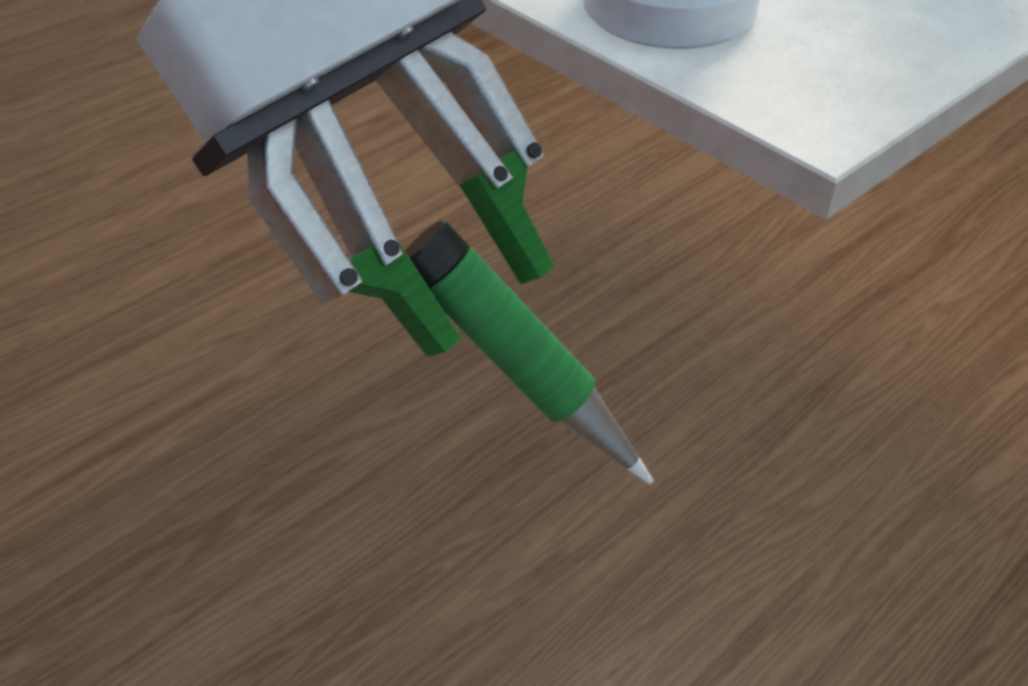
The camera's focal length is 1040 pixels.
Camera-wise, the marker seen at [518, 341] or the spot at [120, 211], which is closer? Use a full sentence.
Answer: Depth-wise, of the marker seen at [518, 341] and the spot at [120, 211], the nearer is the marker seen at [518, 341].
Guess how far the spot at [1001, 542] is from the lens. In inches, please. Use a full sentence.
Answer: The spot at [1001, 542] is at a depth of 53.3 inches.
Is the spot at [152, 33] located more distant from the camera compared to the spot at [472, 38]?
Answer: No
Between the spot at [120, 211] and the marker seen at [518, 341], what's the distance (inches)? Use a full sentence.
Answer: The direct distance between the spot at [120, 211] and the marker seen at [518, 341] works out to 67.4 inches.
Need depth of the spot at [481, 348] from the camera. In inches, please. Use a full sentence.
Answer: The spot at [481, 348] is at a depth of 11.8 inches.
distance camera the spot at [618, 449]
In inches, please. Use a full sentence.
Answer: The range from the camera to the spot at [618, 449] is 12.4 inches.
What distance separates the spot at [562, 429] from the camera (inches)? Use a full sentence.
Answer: The camera is separated from the spot at [562, 429] by 58.6 inches.
